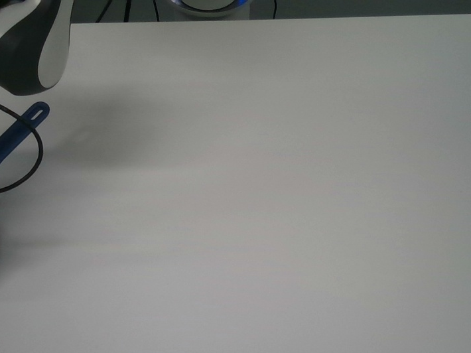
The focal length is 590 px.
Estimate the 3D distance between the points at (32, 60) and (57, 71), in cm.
3.7
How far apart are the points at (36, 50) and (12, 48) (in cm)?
2.5
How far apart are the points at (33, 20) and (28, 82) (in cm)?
6.7
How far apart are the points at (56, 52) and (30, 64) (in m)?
0.03
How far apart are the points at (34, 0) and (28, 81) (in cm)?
8.6
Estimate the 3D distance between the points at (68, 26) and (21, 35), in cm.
6.5
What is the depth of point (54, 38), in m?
0.66
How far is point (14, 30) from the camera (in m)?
0.63
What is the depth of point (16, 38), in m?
0.64
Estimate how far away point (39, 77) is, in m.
0.66
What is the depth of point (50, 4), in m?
0.65
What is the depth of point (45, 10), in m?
0.64
